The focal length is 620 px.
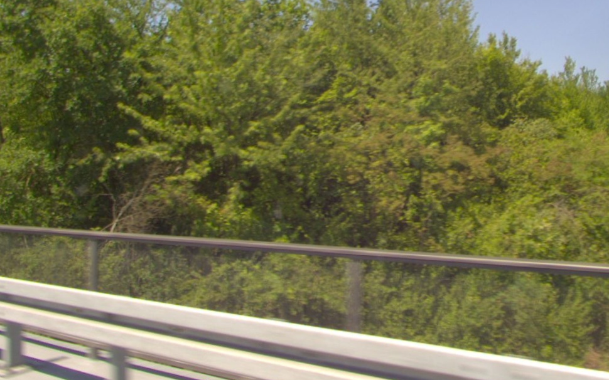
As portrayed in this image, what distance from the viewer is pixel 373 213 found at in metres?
18.4

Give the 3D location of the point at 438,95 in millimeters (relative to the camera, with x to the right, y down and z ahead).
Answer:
(5456, -3693, 24506)

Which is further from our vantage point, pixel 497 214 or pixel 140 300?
pixel 497 214

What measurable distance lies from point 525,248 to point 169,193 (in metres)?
11.4

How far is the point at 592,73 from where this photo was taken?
46.5m

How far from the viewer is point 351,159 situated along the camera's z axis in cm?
1694

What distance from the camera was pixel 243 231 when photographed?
16.8 m

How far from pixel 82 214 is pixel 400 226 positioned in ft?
33.3

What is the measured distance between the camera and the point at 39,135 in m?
18.9

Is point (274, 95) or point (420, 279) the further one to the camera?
point (420, 279)

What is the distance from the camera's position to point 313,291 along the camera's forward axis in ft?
45.5

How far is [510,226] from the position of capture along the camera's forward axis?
19.9m

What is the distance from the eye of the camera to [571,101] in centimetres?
3562

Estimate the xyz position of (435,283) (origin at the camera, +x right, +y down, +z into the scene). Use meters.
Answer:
(3.89, 2.66, 17.95)

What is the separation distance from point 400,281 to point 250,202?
5674 mm

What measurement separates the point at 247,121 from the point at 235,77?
1.14 metres

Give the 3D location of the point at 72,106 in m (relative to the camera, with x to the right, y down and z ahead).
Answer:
(-5.85, -2.04, 16.33)

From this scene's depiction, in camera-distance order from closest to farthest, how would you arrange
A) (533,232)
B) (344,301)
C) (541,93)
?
(344,301) < (533,232) < (541,93)

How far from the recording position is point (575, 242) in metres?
20.7

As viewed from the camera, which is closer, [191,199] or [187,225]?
[191,199]

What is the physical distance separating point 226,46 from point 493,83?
718 inches

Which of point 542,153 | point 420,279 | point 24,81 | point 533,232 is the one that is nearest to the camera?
point 24,81

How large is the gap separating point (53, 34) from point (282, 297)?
8.26 metres
